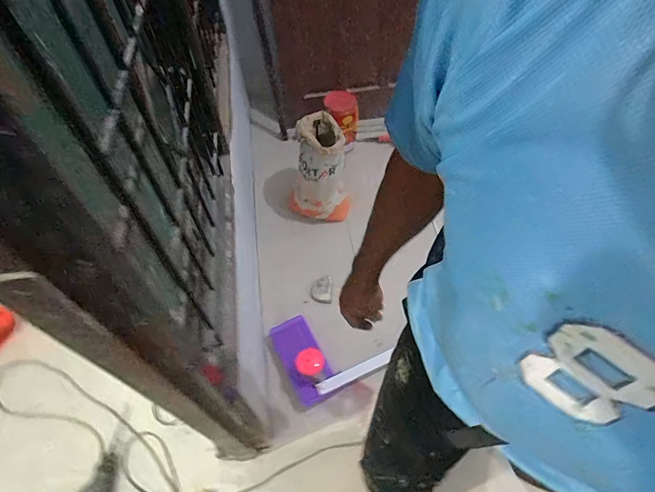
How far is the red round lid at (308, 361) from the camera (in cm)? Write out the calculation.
Edge pixels: (294, 361), (325, 361)
Real span ≈ 9.1 cm
Span in pixels = 325 − 294 = 31 px
Focal length ≈ 390 px
Distance from the camera = focal length × real span ÷ span in pixels = 390 × 9.1 ÷ 31 = 114.5 cm
